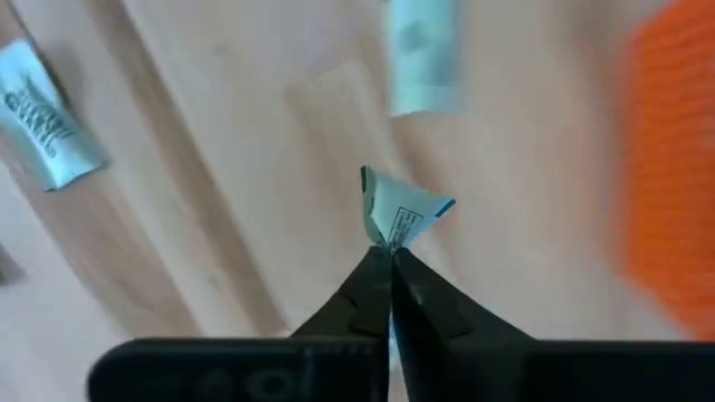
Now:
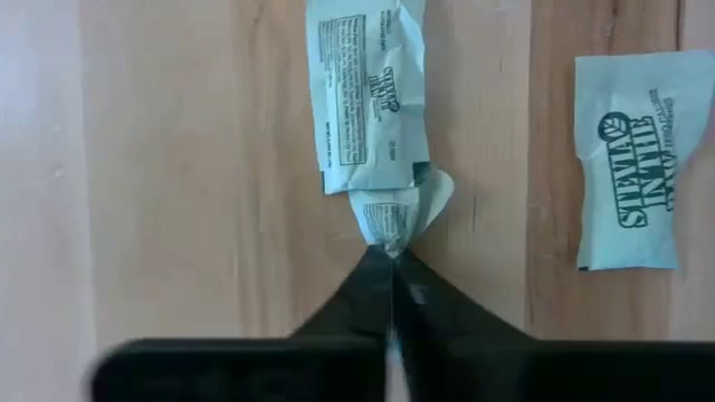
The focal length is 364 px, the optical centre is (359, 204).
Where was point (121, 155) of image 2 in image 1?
out of view
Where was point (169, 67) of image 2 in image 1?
out of view
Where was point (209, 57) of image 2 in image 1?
out of view
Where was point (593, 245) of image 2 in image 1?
[52, 172]
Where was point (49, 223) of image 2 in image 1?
out of view
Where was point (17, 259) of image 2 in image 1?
out of view
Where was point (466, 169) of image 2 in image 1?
out of view
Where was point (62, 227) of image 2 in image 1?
out of view
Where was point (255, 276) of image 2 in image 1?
out of view
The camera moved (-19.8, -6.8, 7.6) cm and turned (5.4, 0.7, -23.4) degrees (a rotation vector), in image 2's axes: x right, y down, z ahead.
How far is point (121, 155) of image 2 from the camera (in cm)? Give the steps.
Same point in image 1: out of view, so can't triangulate
Depth ≈ 9.7 cm
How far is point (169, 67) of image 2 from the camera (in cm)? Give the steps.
Same point in image 1: out of view, so can't triangulate
Depth ≈ 9.4 cm
